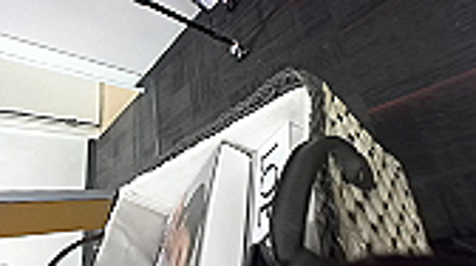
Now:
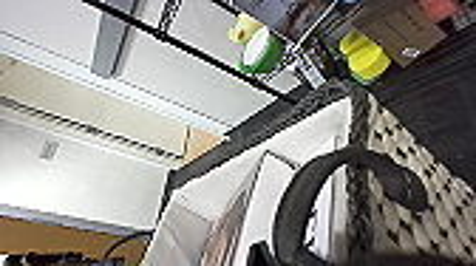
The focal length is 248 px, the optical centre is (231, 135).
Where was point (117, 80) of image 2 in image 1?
out of view
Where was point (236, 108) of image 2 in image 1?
[141, 52]
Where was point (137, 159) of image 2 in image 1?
[45, 134]
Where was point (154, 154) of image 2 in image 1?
[65, 126]
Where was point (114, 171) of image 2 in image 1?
[18, 151]
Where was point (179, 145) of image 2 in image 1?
[95, 111]
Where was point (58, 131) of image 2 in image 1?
out of view
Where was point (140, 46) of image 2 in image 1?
out of view
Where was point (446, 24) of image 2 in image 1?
out of view
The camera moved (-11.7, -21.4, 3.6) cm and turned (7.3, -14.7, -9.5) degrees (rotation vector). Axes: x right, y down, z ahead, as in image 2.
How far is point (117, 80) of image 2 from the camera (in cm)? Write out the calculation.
Same point in image 1: out of view, so can't triangulate
Depth by eye ≈ 170.5 cm
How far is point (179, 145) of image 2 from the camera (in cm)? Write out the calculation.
Same point in image 1: (95, 111)
Lens distortion: small
Without the rotation = (95, 111) rotated by (-7.3, 14.7, 9.5) degrees = (172, 129)
Parallax in y = 129 - 145 = -16 px
Pixels from centre = 129 - 135 = -6 px
Depth = (focal length * move down - pixels from centre * move ahead) / parallax = (248 * (-21.4) - (-6) * 3.6) / (-16) = (-5307.2 - (-21.6)) / (-16) = -5285.6 / (-16) = 330.4 cm
